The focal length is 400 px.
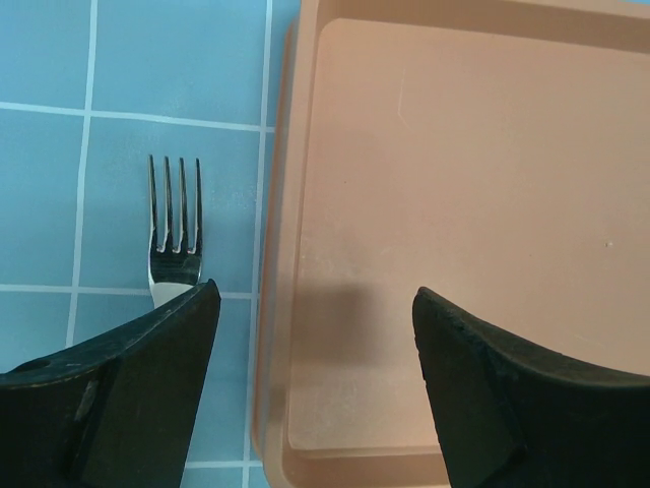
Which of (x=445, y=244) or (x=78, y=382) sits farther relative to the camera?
(x=445, y=244)

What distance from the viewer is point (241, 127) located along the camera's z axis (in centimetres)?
19.4

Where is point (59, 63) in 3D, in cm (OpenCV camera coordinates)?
(-12.0, -8.5, 18.2)

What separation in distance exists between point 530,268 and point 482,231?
0.032 meters

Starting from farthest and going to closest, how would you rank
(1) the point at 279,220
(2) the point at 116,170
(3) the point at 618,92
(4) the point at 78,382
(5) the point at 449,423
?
(3) the point at 618,92 → (2) the point at 116,170 → (1) the point at 279,220 → (5) the point at 449,423 → (4) the point at 78,382

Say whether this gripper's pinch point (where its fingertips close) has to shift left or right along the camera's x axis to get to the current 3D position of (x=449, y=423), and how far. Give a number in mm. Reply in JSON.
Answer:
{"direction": "right", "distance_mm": 38}

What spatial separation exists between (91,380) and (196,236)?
0.123 m

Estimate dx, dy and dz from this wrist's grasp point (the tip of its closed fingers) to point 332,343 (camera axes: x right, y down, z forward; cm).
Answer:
(0.9, 2.5, 3.5)

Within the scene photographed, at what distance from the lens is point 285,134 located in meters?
0.171

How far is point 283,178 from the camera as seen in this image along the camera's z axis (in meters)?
0.163

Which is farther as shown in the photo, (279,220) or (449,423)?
(279,220)

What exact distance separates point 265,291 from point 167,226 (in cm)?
5.5

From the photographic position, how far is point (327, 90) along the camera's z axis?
18.7 cm

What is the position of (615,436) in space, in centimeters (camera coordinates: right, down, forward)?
(3.9, 2.5, 5.2)

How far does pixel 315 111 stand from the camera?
0.185 metres

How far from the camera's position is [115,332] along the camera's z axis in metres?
0.099

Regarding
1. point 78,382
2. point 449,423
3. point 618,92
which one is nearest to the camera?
point 78,382

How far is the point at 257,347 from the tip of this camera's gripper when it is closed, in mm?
56

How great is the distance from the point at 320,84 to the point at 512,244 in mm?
122

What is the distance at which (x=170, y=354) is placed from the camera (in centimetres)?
10.4

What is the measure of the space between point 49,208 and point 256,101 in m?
0.108

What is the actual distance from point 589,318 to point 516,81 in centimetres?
12.7

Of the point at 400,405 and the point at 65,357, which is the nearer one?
the point at 65,357

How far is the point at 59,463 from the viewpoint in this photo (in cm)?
6.4

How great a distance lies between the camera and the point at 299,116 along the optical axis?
16.5cm

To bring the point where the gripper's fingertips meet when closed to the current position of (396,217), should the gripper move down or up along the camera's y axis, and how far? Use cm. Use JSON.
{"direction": "up", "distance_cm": 3.3}

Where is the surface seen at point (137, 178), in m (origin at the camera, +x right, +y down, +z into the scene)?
(-0.084, -0.032, 0.186)
